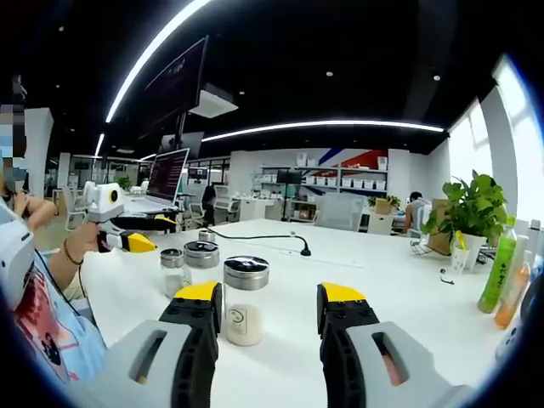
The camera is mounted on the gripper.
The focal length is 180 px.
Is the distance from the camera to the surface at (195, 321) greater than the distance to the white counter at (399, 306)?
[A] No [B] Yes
A
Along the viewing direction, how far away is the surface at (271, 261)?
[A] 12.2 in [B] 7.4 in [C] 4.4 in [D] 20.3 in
D
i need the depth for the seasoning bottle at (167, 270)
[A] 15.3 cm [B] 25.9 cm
B
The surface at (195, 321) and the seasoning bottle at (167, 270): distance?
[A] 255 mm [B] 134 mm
A
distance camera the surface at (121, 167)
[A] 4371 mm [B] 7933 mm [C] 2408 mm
A
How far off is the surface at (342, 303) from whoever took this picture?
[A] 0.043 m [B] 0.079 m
B
